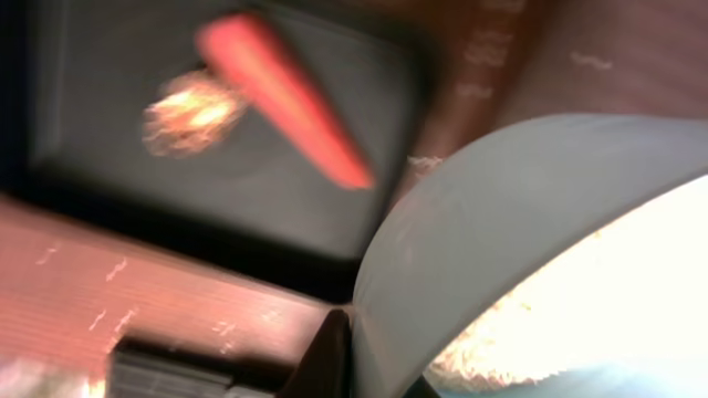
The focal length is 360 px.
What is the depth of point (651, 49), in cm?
22.9
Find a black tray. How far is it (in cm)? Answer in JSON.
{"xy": [237, 205], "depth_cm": 27.3}
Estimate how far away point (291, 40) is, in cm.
23.7
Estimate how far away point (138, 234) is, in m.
0.285
